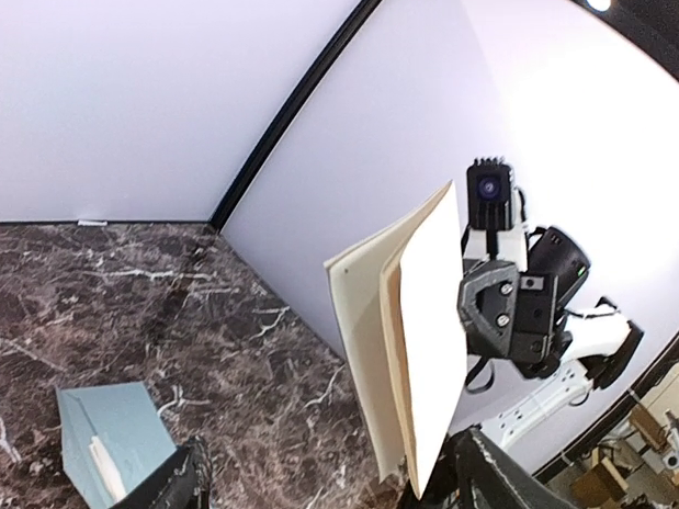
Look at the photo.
Q1. Tell me whether the point at (398, 30) is closer to the camera than the point at (606, 145). (yes/no)
A1. no

Q2. The point at (29, 109) from the point at (398, 30), distance in centimetres? Reply in plain English.
A2. Roughly 75.7 cm.

Q3. The point at (91, 170) closer than 100 cm to the lens? (yes/no)
A3. yes

Q4. camera-to-point at (314, 284) minus camera-to-point at (116, 323) in centimetres? Reply in plain English.
A4. The point at (314, 284) is 41.0 cm farther back.

Q5. Could you estimate how far the point at (29, 109) is from the camera in centimetres? Reply in plain English.
A5. The depth is 37.8 cm.

Q6. How far into the scene is the point at (116, 17), counting from the camera in centimetres? Reply in plain English.
A6. It's roughly 39.8 cm from the lens.

Q7. Can you estimate how far the point at (116, 17) is from the point at (606, 145) in centimetres? Reply in plain English.
A7. They're about 88.4 cm apart.

Q8. how far away is the point at (116, 323) from the point at (314, 284)
Answer in centimetres. Reply in plain English.
A8. Close to 48.2 cm.

